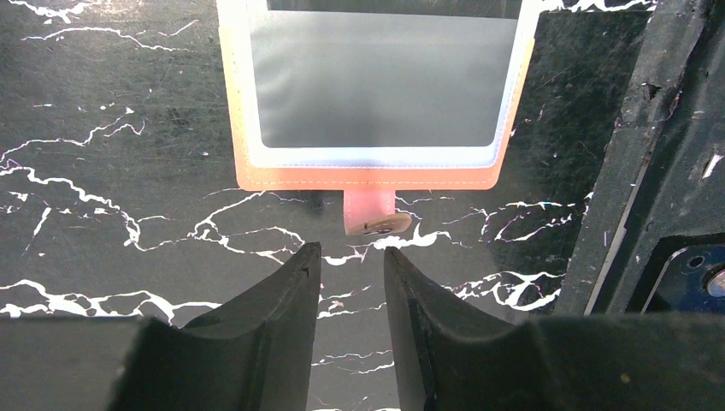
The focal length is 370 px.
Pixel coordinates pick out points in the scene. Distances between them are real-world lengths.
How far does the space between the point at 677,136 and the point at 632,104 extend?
0.092ft

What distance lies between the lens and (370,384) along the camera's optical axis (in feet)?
0.735

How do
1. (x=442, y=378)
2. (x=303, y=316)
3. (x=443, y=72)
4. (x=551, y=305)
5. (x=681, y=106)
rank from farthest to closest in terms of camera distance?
1. (x=551, y=305)
2. (x=681, y=106)
3. (x=443, y=72)
4. (x=303, y=316)
5. (x=442, y=378)

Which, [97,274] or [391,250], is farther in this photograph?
[97,274]

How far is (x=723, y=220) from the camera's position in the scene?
179 millimetres

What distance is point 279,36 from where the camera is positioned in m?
0.116

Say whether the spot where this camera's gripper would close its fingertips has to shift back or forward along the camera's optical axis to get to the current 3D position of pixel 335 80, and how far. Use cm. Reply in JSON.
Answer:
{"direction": "back", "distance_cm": 2.6}

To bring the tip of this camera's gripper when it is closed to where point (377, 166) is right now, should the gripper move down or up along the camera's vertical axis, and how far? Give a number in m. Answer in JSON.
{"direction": "up", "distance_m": 0.034}

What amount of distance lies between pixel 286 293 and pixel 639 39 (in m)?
0.149

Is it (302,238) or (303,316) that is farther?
(302,238)

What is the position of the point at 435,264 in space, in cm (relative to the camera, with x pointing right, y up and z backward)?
(3.8, -2.7, -17.8)

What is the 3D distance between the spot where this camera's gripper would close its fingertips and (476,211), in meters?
0.060

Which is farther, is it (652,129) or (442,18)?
(652,129)

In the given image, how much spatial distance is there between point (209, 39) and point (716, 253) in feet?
0.838

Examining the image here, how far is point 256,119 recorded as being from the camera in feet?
0.422

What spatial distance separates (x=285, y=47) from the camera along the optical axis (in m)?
0.118

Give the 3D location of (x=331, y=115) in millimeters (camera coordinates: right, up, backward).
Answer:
(-9, 33, -129)

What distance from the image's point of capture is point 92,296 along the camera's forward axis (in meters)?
0.176

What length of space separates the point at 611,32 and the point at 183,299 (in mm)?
211

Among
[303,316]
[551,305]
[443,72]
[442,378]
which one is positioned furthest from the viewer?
[551,305]

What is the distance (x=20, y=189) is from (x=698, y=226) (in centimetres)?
30.7

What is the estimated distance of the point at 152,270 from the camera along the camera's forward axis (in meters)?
0.170

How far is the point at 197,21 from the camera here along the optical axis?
12.0cm

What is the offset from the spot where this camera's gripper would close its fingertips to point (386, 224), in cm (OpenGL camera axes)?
(1.6, 1.1, -1.3)

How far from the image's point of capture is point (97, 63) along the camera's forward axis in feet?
0.408

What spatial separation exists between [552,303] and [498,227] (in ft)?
0.214

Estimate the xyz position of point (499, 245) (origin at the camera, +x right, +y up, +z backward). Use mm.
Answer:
(68, -17, -175)
